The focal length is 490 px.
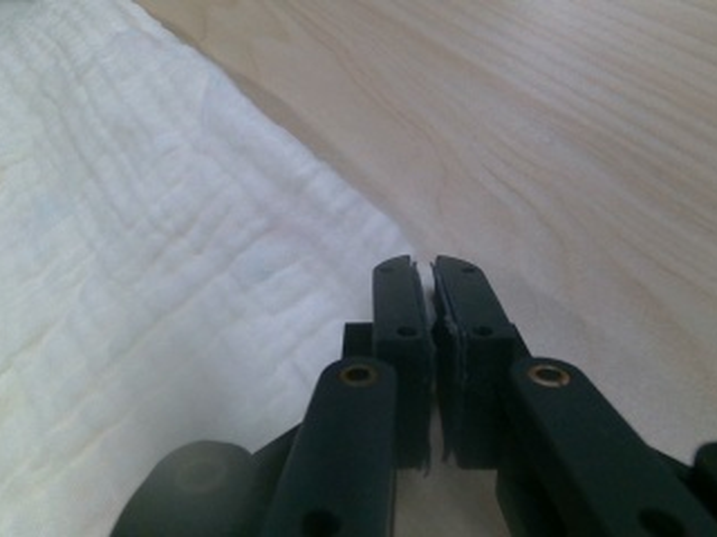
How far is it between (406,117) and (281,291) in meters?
0.07

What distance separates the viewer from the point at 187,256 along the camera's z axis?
4.68 inches

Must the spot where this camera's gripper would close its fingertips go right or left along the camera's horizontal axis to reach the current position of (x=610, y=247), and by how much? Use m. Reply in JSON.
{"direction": "right", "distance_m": 0.046}

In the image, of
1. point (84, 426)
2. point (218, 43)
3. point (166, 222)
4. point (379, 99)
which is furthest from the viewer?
point (218, 43)

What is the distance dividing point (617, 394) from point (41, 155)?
183 mm

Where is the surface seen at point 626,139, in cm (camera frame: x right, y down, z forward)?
(7.2, -3.5, 12.7)

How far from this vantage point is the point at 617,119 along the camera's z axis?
0.13 meters

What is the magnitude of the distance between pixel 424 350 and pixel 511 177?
0.07 metres

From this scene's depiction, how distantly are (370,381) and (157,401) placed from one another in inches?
1.99

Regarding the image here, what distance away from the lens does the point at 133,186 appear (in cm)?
14.1

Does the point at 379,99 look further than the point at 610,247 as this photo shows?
Yes

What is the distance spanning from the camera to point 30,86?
186mm

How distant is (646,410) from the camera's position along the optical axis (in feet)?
0.31

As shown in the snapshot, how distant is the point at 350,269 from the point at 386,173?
0.04 metres

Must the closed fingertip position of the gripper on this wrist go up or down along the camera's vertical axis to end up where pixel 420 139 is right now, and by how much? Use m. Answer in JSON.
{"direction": "up", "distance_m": 0.046}

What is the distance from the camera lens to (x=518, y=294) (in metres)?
0.11

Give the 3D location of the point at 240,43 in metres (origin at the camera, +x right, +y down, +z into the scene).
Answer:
(-0.044, -0.085, 0.186)

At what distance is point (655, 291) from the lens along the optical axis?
105 millimetres

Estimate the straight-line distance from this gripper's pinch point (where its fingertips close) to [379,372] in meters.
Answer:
0.04

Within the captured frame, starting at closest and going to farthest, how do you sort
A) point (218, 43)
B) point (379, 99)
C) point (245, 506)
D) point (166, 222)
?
point (245, 506) < point (166, 222) < point (379, 99) < point (218, 43)

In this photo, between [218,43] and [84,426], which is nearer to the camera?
[84,426]

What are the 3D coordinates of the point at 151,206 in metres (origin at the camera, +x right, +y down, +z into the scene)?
(-0.056, -0.017, 0.134)

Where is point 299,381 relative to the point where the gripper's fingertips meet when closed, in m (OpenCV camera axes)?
(-0.025, 0.013, -0.019)

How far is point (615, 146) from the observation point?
12.6 centimetres

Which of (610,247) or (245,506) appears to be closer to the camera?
(245,506)

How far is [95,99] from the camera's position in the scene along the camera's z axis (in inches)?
6.77

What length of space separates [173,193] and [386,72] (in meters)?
0.08
